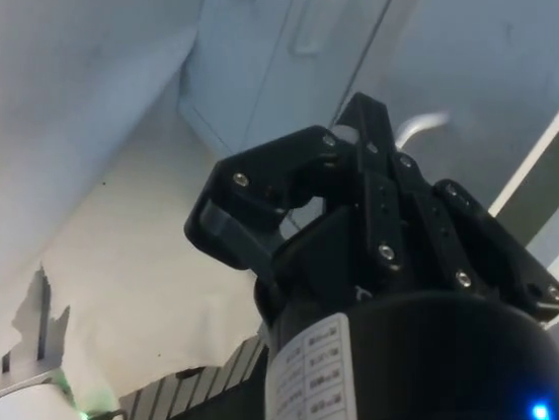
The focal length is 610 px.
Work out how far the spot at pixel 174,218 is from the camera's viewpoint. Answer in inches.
27 in.
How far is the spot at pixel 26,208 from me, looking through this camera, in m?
0.54 m.
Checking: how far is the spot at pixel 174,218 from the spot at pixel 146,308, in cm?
16 cm.
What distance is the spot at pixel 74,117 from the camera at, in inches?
20 in.
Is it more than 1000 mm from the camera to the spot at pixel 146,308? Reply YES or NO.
NO.
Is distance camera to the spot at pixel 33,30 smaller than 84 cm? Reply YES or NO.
YES.
